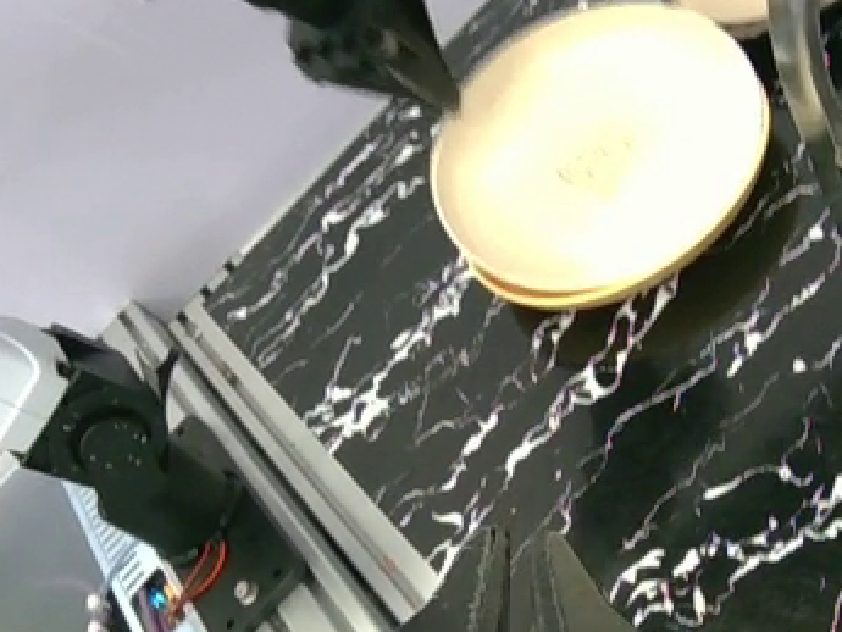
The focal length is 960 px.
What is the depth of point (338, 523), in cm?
56.8
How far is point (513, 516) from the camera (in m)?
0.502
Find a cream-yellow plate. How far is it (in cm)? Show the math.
Location: (599, 154)
Endpoints: (462, 249), (739, 49)
Size in the image = √((739 - 462)² + (249 - 49)²) = 342 px
Real size ≈ 19.5 cm
Depth = focal length × real size / size in the image = 960 × 19.5 / 342 = 54.7 cm
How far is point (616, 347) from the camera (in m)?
0.527
